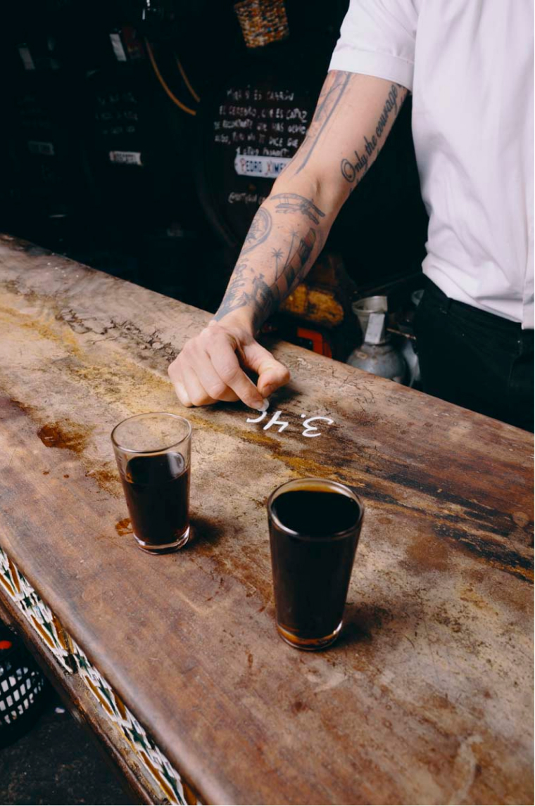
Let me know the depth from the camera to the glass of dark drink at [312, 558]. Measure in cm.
50.1
